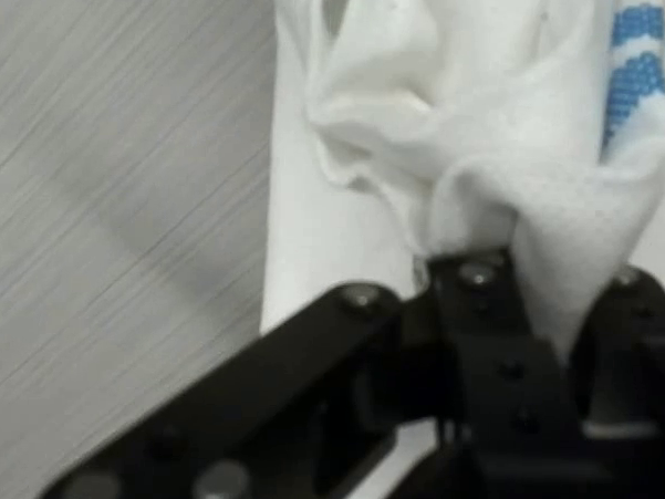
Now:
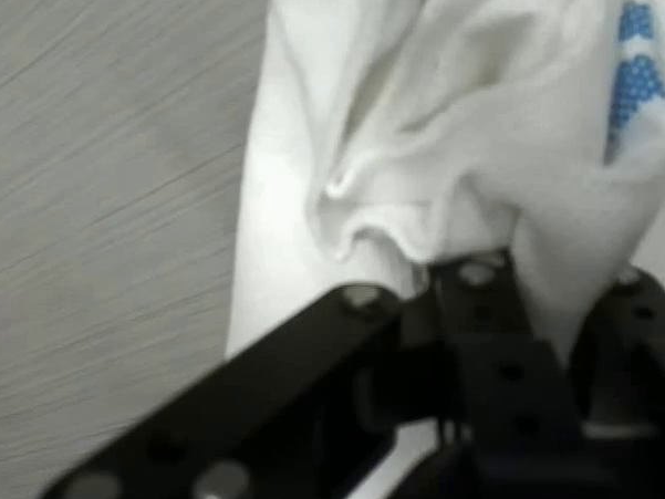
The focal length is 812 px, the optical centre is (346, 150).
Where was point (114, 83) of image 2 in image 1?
[95, 154]
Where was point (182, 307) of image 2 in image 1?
[195, 360]
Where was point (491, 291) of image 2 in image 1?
on the gripper
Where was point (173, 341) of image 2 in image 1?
hidden
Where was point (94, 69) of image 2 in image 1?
[73, 146]
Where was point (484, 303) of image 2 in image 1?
on the gripper
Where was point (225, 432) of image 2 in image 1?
on the gripper
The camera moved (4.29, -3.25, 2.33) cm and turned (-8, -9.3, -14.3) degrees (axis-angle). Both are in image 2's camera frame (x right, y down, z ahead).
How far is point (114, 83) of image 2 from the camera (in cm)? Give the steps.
In image 1: (95, 154)
Lens distortion: small
Without the rotation = (95, 154) rotated by (8, 9.3, 14.3) degrees = (251, -2)
Disparity in x = 251 - 114 = 137 px
Pixels from centre = 251 - 346 = -95 px
Depth = (focal length * move right - pixels from centre * move ahead) / disparity = (812 * 4.29 - (-95) * 2.33) / 137 = (3483.48 - (-221.35)) / 137 = 3704.83 / 137 = 27.0 cm
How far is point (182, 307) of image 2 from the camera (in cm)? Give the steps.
In image 1: (195, 360)
Lens distortion: small
Without the rotation = (195, 360) rotated by (8, 9.3, 14.3) degrees = (298, 215)
Disparity in x = 298 - 182 = 116 px
Pixels from centre = 298 - 346 = -48 px
Depth = (focal length * move right - pixels from centre * move ahead) / disparity = (812 * 4.29 - (-48) * 2.33) / 116 = (3483.48 - (-111.84)) / 116 = 3595.32 / 116 = 31.0 cm
